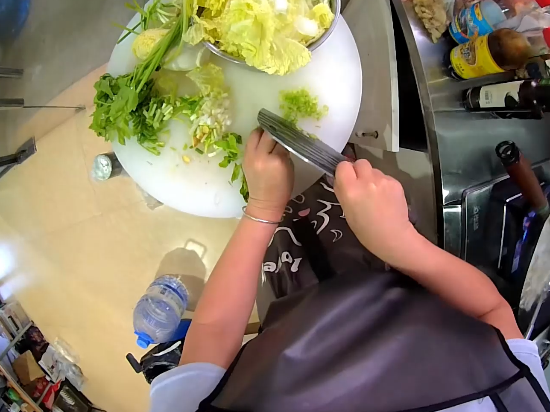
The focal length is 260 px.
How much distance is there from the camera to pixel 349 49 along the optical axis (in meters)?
0.333

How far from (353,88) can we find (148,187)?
35.6 centimetres

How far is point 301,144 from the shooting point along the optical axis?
1.010 feet

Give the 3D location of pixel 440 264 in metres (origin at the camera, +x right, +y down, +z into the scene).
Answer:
(0.191, 0.070, 0.256)

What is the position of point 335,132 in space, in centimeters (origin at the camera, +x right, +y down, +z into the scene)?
(8.9, -10.9, 37.0)

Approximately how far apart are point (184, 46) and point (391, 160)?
61.1 cm

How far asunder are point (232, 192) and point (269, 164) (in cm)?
10.8

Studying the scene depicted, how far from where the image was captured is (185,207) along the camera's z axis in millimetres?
404

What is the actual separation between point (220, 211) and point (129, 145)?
0.188 metres

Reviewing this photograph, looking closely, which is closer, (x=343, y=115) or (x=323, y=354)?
(x=323, y=354)

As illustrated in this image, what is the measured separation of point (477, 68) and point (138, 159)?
0.568 m

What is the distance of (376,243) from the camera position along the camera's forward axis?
0.877 feet

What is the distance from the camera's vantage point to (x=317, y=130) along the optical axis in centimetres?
36.7

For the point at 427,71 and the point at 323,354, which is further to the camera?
the point at 427,71

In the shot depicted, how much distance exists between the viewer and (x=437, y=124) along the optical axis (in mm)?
386

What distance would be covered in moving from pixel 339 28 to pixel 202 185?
32.4 cm

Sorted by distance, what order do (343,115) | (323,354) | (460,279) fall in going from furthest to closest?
(343,115)
(460,279)
(323,354)

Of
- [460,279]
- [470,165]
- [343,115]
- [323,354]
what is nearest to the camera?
[323,354]

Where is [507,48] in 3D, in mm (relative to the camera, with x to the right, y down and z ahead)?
(324, -227, 208)

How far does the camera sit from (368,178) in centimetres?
25.9

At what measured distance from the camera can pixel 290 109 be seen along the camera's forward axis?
1.188ft

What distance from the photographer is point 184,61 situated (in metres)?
0.300
